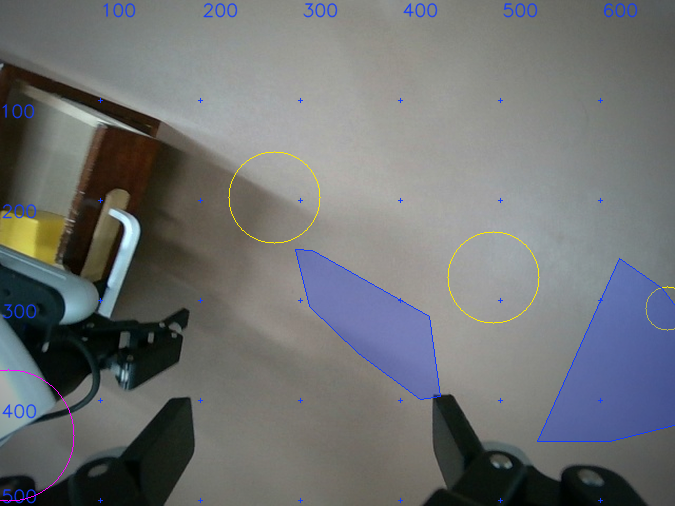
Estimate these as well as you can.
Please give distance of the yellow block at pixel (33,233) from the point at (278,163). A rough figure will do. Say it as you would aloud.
Eleven inches
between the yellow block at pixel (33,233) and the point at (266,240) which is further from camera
The point at (266,240)
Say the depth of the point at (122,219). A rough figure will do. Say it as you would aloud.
Fifteen inches
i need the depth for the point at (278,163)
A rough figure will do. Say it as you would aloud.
Twenty inches
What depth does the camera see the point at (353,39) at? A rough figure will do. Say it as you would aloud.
Nineteen inches
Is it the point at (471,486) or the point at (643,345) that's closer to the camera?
The point at (471,486)
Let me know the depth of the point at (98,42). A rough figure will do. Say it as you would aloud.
Twenty-two inches
